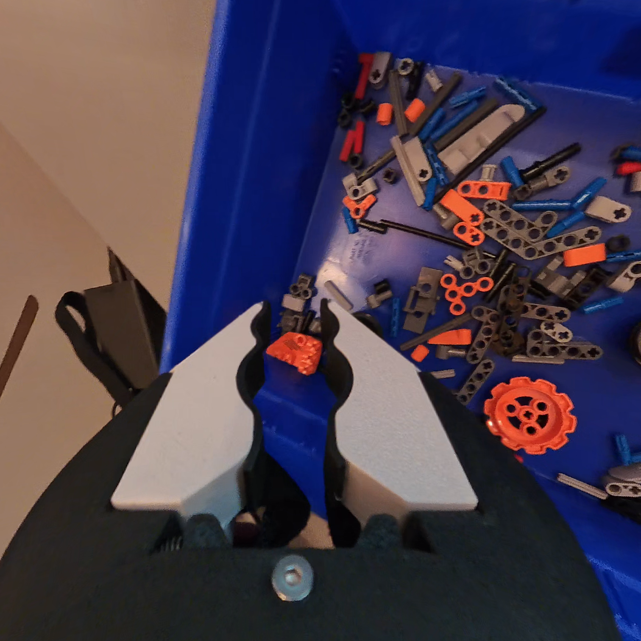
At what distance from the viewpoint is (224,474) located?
0.211 feet

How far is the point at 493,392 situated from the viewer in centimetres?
19.7

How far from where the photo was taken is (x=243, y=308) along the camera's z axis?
0.189m

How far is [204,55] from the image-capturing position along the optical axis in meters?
0.225

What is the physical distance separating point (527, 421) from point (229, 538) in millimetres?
159

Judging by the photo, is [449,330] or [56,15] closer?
[449,330]

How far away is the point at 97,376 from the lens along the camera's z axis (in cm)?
30.5

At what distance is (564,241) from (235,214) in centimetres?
15.9

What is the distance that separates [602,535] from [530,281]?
13.1 cm

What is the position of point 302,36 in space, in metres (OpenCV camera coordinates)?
(-0.009, -0.118, 0.150)

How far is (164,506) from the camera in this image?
0.191ft

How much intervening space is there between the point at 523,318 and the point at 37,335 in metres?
0.486

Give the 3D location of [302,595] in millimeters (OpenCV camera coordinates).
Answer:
(-3, 39, 46)

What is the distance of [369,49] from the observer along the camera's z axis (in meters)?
0.187

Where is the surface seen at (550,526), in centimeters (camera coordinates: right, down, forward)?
(3.9, 3.6, 6.0)

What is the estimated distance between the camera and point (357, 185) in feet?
0.664

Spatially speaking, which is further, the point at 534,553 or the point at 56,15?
the point at 56,15

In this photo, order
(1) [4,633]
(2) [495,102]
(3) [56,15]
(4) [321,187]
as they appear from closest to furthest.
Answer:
(1) [4,633]
(2) [495,102]
(4) [321,187]
(3) [56,15]

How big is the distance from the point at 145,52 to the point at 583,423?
0.358 m

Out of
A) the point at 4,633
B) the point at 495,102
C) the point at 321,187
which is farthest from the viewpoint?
the point at 321,187

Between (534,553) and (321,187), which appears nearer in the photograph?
(534,553)

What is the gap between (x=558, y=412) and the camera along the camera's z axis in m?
0.183

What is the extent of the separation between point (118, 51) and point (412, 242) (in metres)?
0.248
